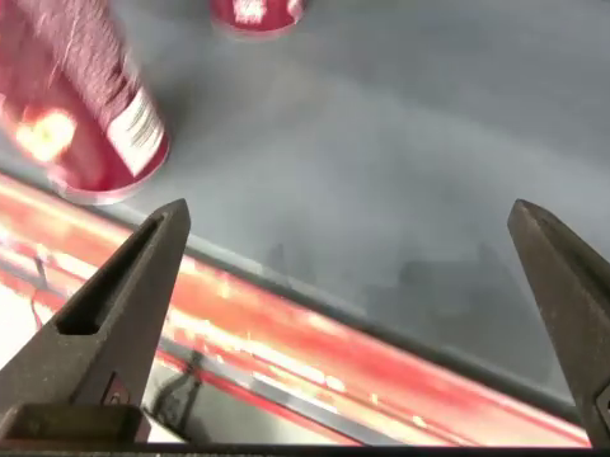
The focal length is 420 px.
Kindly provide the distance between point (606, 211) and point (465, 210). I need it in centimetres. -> In the real scene, point (606, 211) and point (465, 210) are separated by 7.8 cm, point to point.
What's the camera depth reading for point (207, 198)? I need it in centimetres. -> Point (207, 198) has a depth from the camera of 21.8 cm.
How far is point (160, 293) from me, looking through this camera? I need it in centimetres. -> The camera is separated from point (160, 293) by 10.3 cm.
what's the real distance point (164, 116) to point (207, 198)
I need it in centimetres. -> Measured point to point, point (164, 116) and point (207, 198) are 6.1 cm apart.
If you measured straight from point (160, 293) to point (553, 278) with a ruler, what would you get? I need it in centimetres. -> The distance separating point (160, 293) and point (553, 278) is roughly 9.5 cm.
